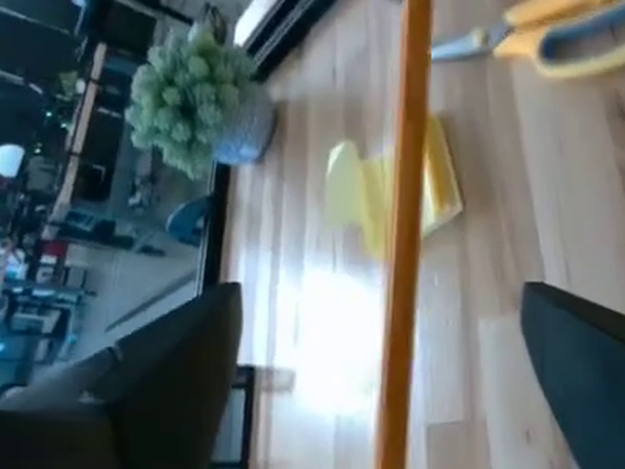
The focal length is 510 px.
The surface at (561, 85) and the surface at (49, 185): which of them is farther from the lens? Return JSON.
Answer:
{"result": "surface at (49, 185)"}
How far is the surface at (53, 194) from me, looking through this camera? Measure in centimeters. Return JSON.
Answer:
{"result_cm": 398}
Where along the depth axis is the surface at (113, 311), counting from the camera? Measure in centimeters. Return JSON.
Answer:
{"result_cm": 508}
